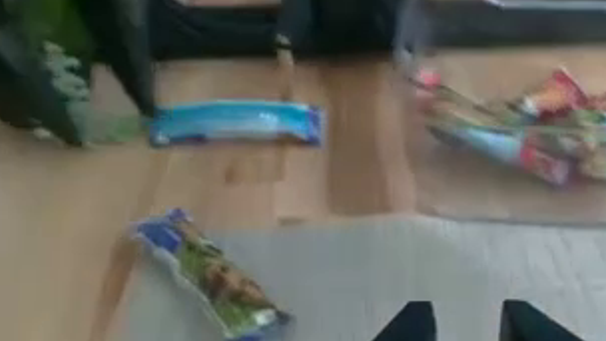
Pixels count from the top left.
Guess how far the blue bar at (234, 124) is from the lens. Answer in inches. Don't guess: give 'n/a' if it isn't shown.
Its depth is about 20.3 inches.

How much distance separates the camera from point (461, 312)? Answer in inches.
Point (461, 312) sits about 14.2 inches away.

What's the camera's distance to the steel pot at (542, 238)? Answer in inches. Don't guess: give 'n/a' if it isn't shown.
n/a

